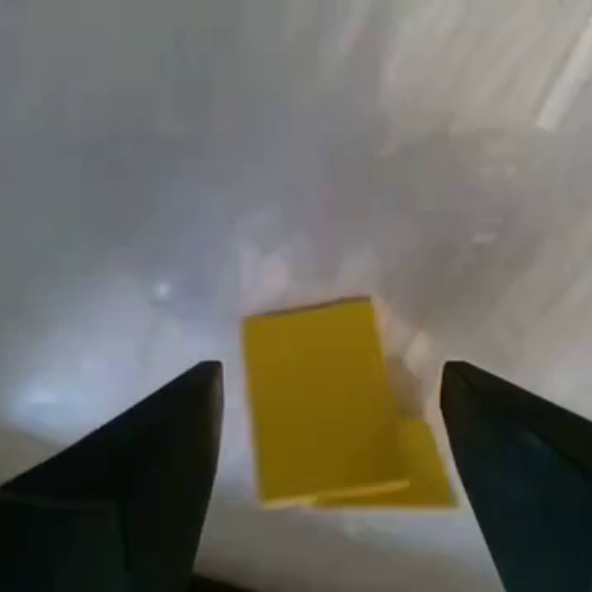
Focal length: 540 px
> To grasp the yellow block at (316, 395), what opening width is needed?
about 0.029 meters
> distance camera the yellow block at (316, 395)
about 0.112 meters
